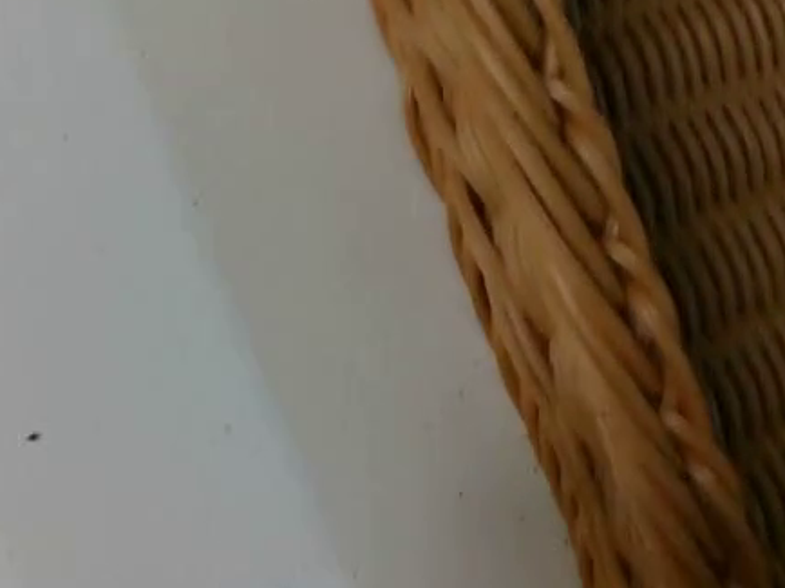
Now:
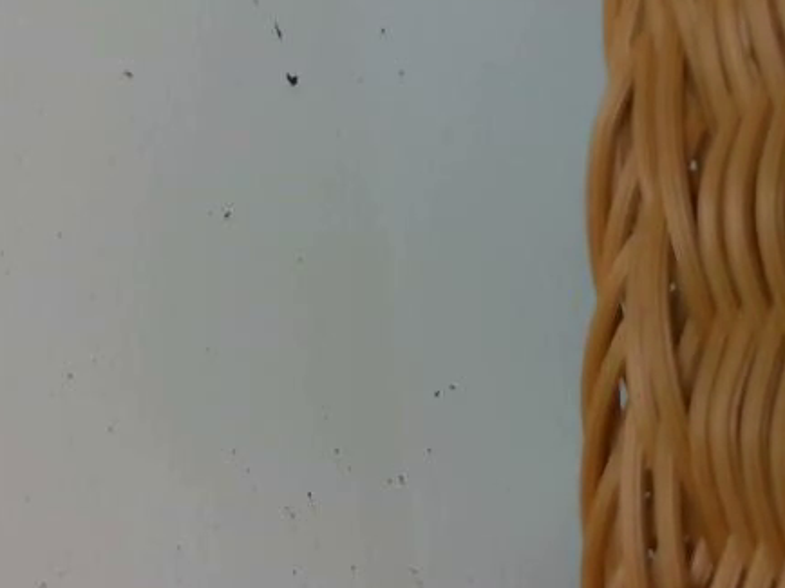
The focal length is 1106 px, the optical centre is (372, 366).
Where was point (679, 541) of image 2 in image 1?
moved
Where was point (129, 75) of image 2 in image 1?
out of view
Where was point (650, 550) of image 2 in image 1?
moved
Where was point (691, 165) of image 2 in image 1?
moved
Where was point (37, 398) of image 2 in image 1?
[194, 232]
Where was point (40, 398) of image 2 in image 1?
[198, 231]
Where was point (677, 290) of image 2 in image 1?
moved
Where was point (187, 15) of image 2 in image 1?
out of view
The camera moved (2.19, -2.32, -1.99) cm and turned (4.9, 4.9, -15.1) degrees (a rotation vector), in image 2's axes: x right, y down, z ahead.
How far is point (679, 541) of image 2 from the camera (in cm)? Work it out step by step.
In image 1: it moved, so can't triangulate
Depth ≈ 11.4 cm
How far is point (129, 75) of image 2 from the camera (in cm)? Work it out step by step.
In image 1: out of view, so can't triangulate
Depth ≈ 22.8 cm
